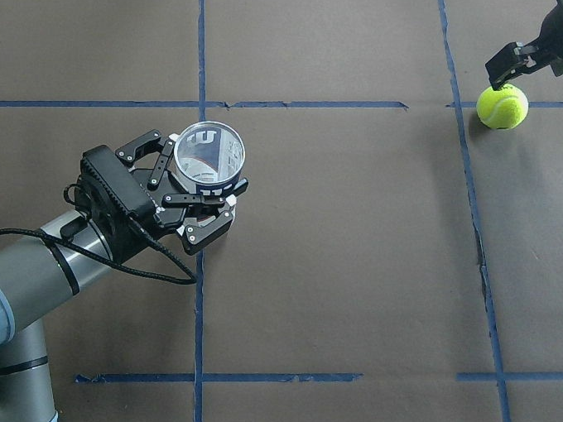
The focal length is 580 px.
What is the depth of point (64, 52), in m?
0.930
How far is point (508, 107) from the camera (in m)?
0.832
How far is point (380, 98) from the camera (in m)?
0.902
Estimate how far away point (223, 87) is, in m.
0.908
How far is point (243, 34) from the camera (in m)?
0.944
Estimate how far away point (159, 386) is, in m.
0.755
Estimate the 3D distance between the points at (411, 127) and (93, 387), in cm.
59.3
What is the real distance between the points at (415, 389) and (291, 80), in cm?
47.8
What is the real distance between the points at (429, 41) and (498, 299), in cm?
41.5
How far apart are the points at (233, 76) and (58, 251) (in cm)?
47.0
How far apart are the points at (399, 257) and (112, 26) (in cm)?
57.4
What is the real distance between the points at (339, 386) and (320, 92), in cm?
43.1
